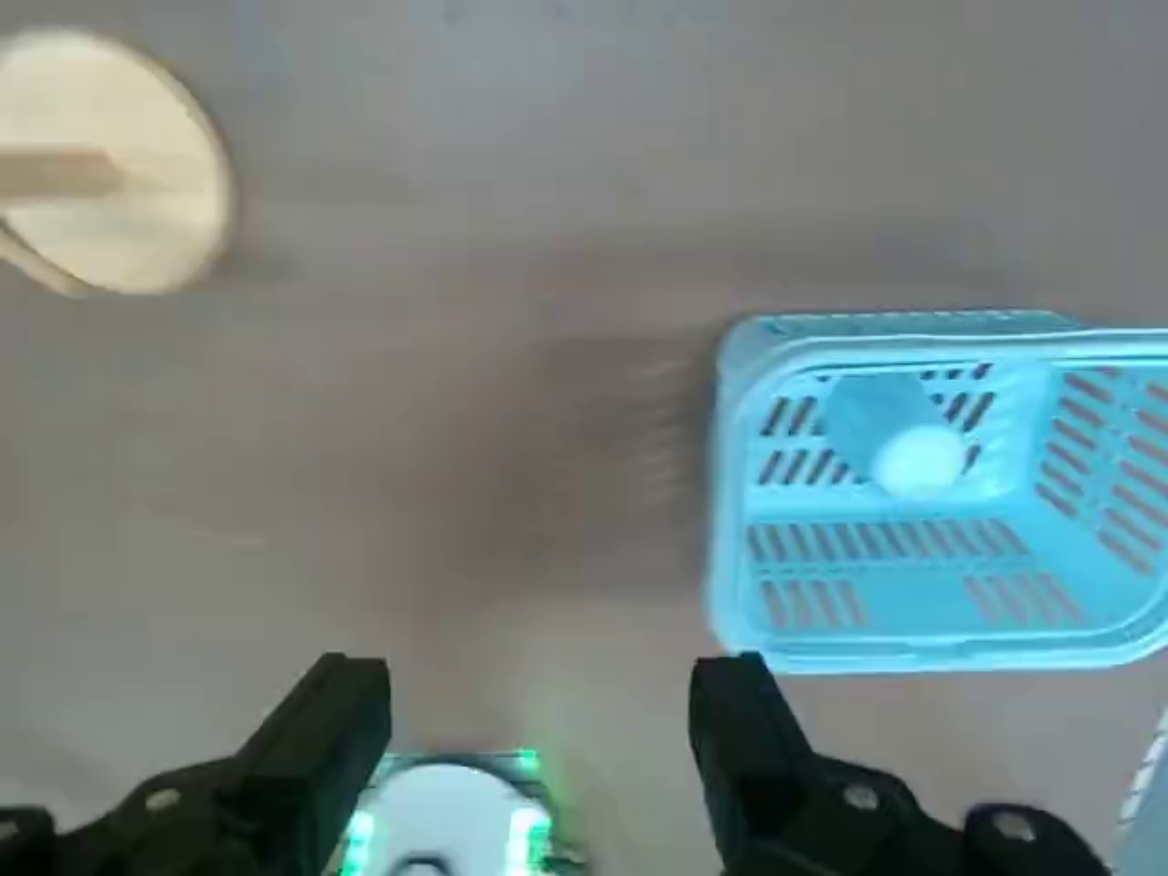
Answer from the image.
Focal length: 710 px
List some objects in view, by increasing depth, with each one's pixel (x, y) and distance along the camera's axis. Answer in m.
round wooden stand: [114, 177], 0.425 m
blue cylinder: [886, 427], 0.434 m
light blue plastic basket: [1048, 550], 0.487 m
white device with green lights: [491, 814], 0.646 m

